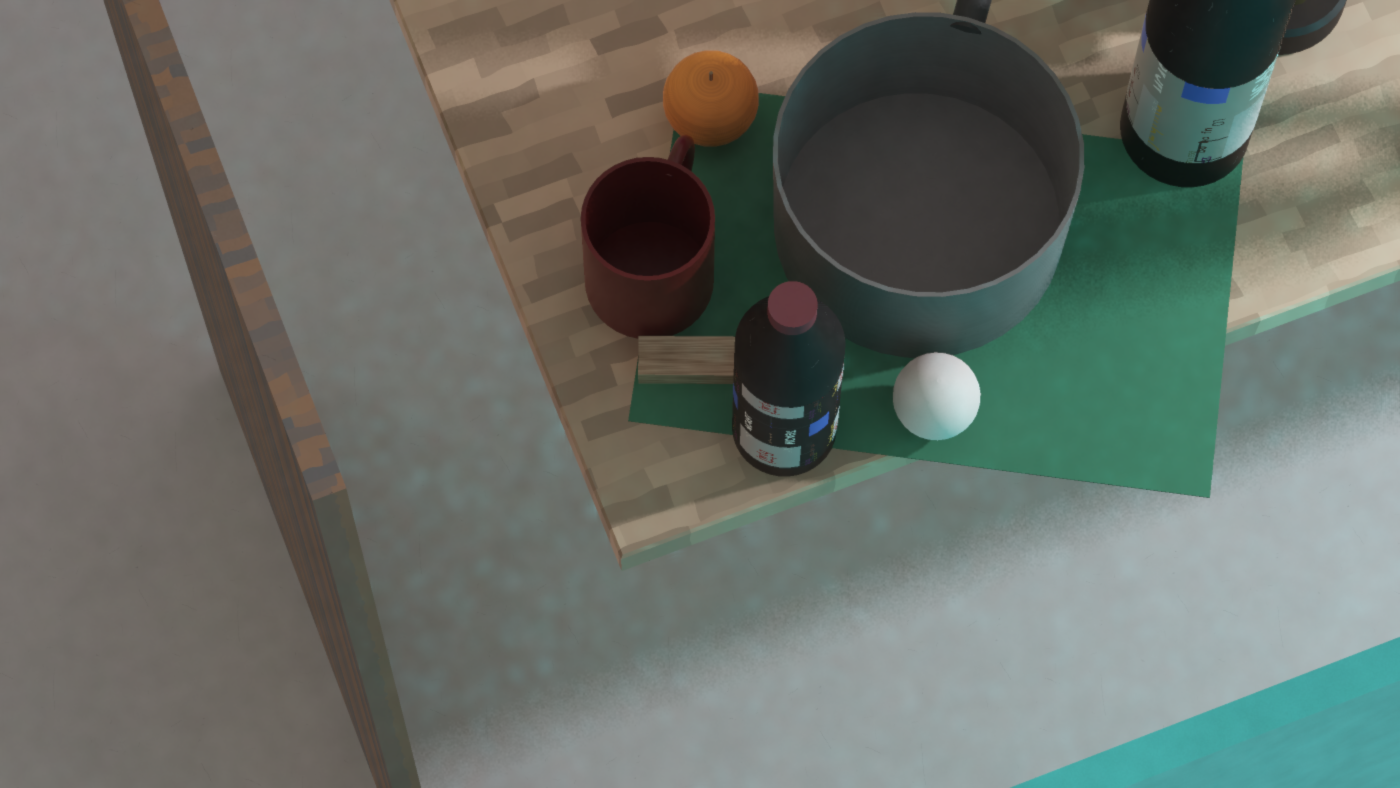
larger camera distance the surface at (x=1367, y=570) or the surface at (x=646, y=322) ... the surface at (x=1367, y=570)
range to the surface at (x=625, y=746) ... 3.28 meters
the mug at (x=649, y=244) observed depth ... 2.58 meters
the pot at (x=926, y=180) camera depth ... 2.59 meters
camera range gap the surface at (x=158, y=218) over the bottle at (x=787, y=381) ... 1.07 meters
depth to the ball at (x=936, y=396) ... 2.48 meters
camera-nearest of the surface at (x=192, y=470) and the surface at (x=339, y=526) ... the surface at (x=339, y=526)
